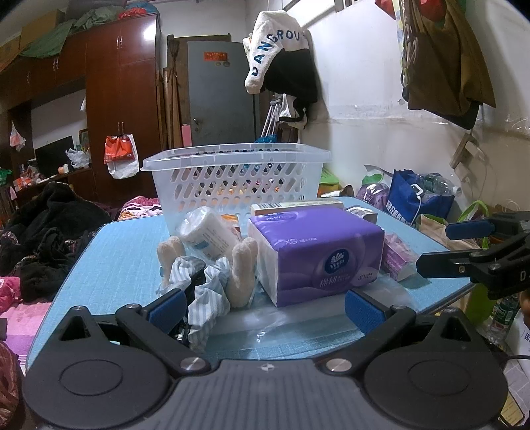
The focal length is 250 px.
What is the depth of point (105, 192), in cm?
217.2
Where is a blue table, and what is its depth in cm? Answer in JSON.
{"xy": [116, 258], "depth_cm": 32.4}
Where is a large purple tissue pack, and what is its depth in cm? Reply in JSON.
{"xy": [315, 255], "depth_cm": 21.2}
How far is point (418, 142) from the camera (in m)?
0.793
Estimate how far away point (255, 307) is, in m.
0.225
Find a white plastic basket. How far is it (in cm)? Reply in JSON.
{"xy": [238, 172], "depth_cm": 33.8}
